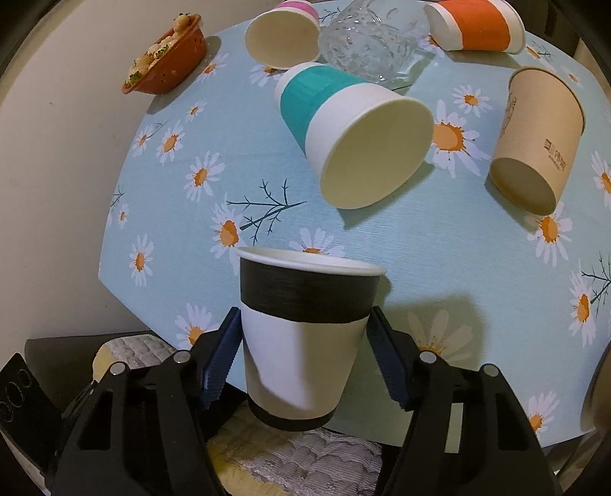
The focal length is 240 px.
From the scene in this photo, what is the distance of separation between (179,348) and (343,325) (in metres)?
0.188

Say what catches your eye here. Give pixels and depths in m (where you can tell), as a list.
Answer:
- brown cup (535, 141)
- black-and-white cup (306, 336): 0.086 m
- teal-banded cup (344, 130): 0.084 m

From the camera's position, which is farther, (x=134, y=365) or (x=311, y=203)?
(x=134, y=365)

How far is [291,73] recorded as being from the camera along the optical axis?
0.120 m

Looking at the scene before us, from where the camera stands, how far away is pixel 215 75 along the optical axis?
0.239m

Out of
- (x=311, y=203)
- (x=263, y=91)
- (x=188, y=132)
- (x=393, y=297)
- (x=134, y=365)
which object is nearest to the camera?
(x=393, y=297)

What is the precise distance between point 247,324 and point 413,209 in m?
0.119

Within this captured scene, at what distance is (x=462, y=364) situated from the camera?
0.112 meters

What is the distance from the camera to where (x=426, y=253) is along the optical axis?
131 millimetres

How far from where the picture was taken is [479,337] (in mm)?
111

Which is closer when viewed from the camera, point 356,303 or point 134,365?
point 356,303

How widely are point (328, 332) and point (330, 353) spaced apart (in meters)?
0.012

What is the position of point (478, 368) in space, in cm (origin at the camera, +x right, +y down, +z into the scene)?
(11.5, 7.5, 10.7)

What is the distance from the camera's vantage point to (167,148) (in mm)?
248

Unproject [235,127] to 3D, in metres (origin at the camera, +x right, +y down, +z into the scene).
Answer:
(-0.067, -0.127, 0.203)

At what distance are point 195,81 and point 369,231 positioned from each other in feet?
1.111

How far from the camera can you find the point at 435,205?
13.2cm

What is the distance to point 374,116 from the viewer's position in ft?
0.268
